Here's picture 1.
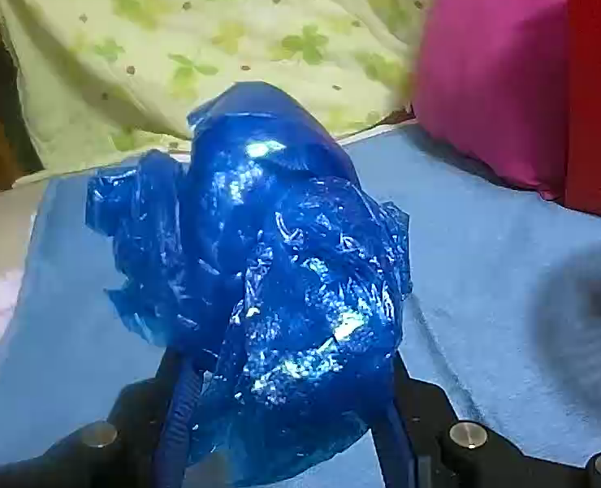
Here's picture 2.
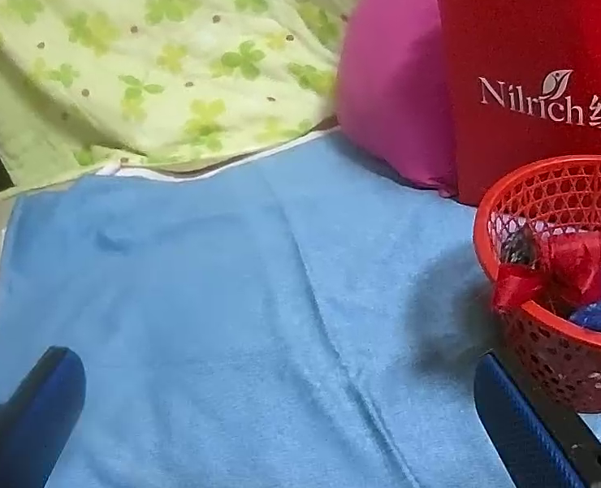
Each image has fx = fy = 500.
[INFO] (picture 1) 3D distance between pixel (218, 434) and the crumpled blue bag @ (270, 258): 4.1 cm
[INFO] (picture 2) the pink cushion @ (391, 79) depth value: 67.5 cm
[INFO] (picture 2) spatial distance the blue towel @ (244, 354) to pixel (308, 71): 76.2 cm
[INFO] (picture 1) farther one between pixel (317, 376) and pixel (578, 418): pixel (578, 418)
